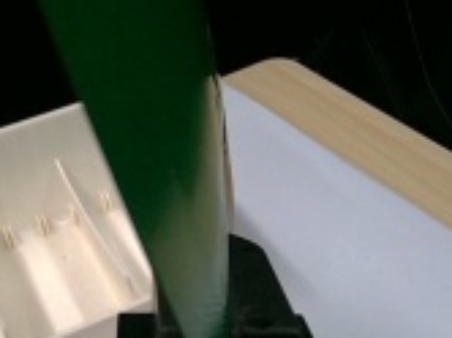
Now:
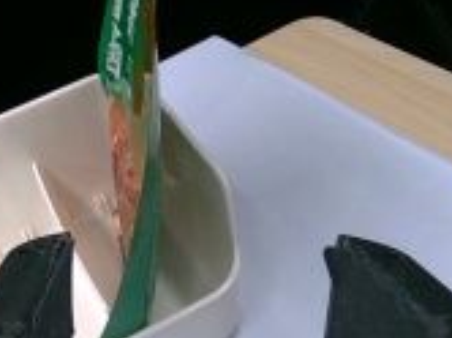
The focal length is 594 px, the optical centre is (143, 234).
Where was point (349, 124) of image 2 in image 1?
[310, 151]
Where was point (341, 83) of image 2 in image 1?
[303, 117]
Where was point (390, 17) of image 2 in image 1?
[339, 61]
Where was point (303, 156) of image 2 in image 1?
[272, 175]
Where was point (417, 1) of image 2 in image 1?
[364, 49]
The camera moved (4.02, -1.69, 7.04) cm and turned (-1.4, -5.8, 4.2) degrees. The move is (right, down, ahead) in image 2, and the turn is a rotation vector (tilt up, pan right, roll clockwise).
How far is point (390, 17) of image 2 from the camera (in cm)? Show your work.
Match in image 1: (339, 61)
Lens distortion: small
Corrected for the turn = (339, 61) rotated by (1.4, 5.8, -4.2) degrees = (395, 21)
Parallax in x = 395 − 390 = 5 px, too small to triangulate
Depth by eye ≈ 131.7 cm
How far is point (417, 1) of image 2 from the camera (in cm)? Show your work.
Match in image 1: (364, 49)
Lens distortion: small
Corrected for the turn = (364, 49) rotated by (1.4, 5.8, -4.2) degrees = (422, 6)
Parallax in x = 422 − 417 = 5 px, too small to triangulate
Depth by eye ≈ 128.2 cm
